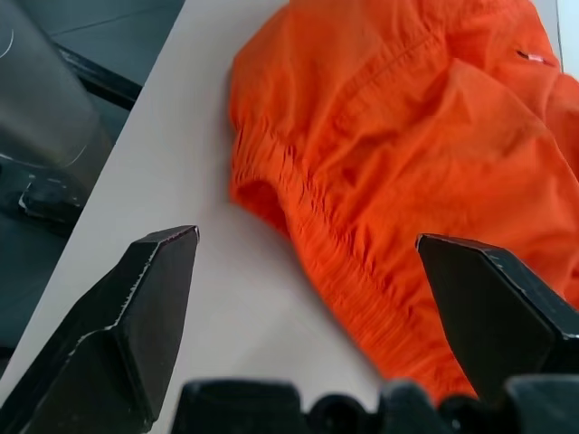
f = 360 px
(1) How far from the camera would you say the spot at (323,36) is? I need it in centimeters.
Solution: 17.7
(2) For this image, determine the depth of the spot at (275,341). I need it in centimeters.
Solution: 15.4
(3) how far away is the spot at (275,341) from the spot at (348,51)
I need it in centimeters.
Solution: 14.4
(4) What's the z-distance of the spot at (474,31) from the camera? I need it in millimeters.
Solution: 212
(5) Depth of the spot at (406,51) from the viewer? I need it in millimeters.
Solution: 192
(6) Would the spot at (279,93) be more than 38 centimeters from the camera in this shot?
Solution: no
